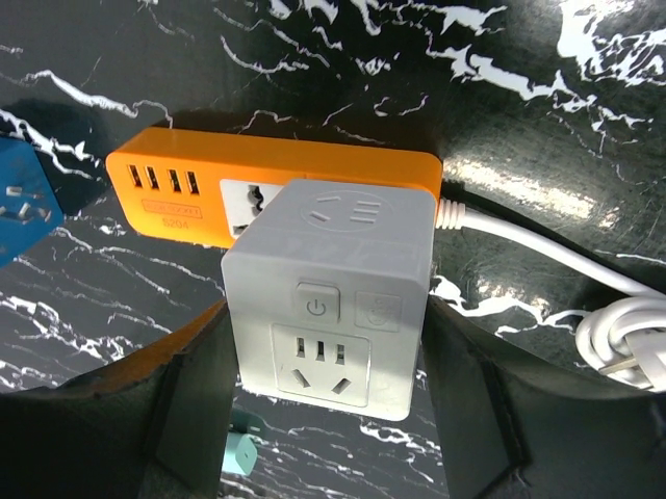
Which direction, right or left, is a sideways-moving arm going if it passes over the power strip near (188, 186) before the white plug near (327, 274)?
right
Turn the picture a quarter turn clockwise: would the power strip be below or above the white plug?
above
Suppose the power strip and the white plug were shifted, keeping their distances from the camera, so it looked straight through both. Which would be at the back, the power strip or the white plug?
the power strip
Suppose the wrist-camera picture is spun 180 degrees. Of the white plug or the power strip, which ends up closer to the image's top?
the white plug
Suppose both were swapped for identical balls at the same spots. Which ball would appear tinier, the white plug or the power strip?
the power strip
